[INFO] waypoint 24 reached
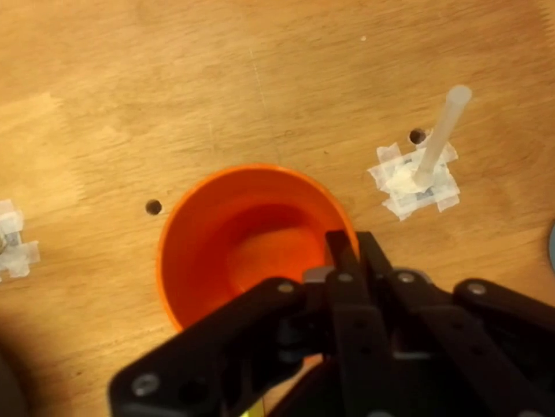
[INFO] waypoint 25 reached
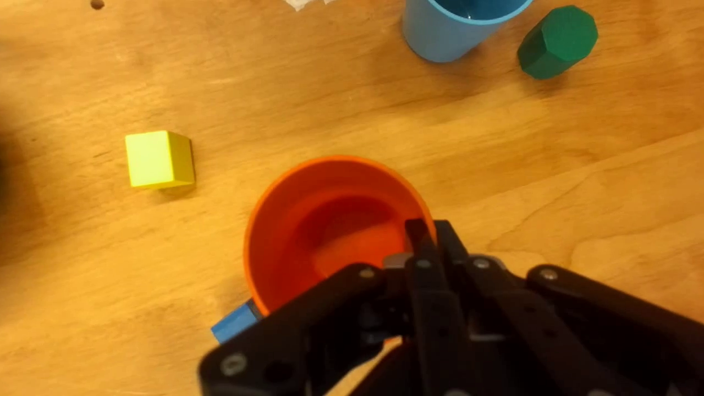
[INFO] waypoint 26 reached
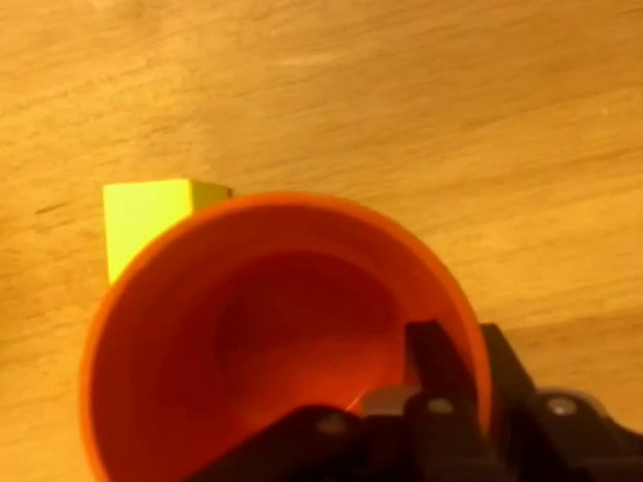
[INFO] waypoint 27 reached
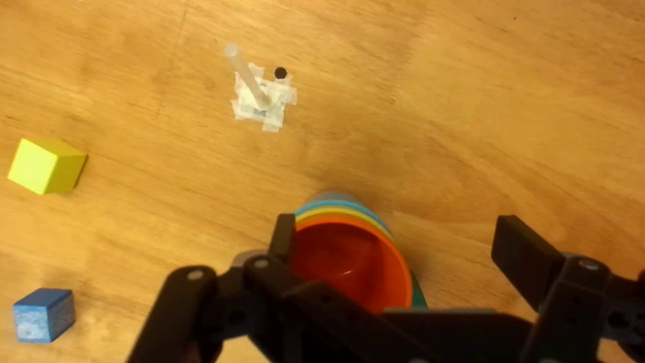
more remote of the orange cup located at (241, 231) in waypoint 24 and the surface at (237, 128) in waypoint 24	the surface at (237, 128) in waypoint 24
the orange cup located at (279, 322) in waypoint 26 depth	21.3 centimeters
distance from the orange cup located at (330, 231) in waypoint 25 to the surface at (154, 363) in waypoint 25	17.5 centimeters
